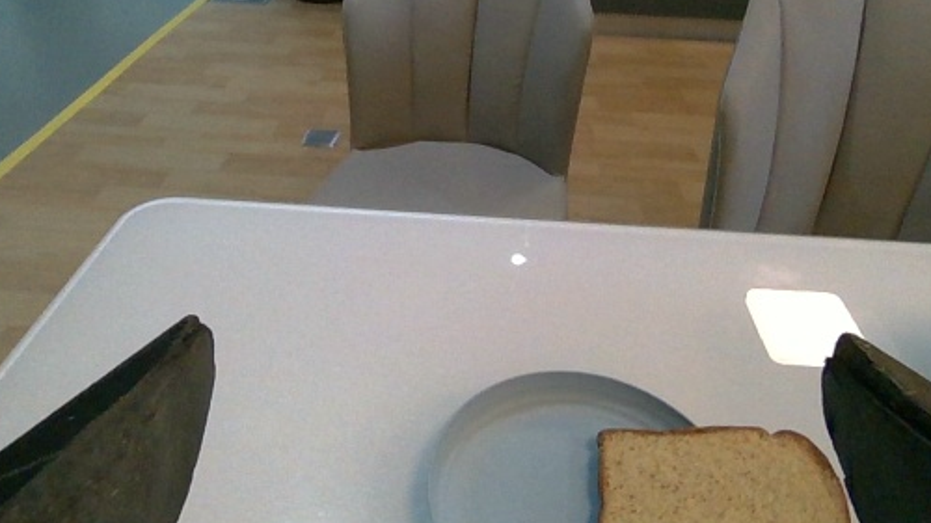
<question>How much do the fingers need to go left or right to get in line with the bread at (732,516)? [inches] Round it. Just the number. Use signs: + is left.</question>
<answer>-6</answer>
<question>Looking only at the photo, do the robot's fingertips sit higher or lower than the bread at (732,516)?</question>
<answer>higher</answer>
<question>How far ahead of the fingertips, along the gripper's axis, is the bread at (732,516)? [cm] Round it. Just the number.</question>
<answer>21</answer>
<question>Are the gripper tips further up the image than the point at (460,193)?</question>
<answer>no</answer>
